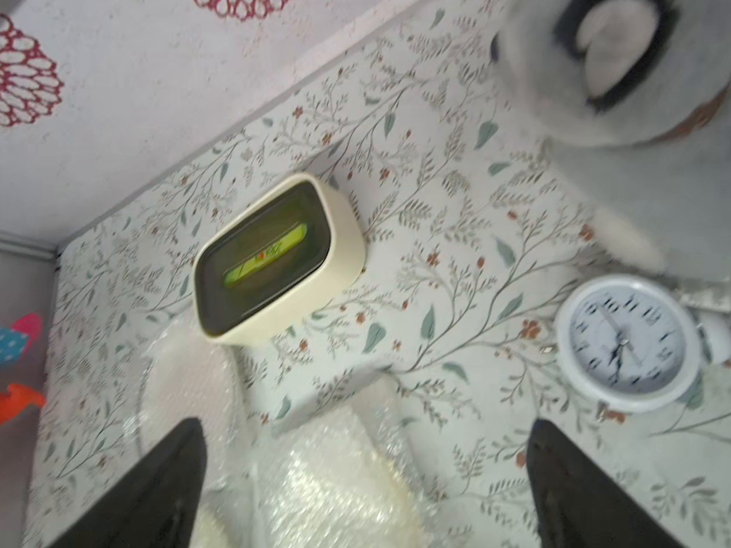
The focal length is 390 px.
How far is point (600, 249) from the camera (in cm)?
32.1
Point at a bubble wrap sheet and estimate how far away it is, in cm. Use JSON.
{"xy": [349, 513], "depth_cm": 36.2}
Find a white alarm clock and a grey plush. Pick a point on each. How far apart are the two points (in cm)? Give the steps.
White alarm clock: at (630, 337), depth ≈ 26.5 cm
Grey plush: at (730, 196), depth ≈ 21.3 cm
Gap in the image plane ≈ 8.9 cm
Depth gap = 26.5 − 21.3 = 5.2 cm
Total distance = √(gap in the image plane² + depth gap²) = √(8.9² + 5.2²) = 10.3 cm
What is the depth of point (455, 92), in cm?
43.2
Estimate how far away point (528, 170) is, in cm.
36.8
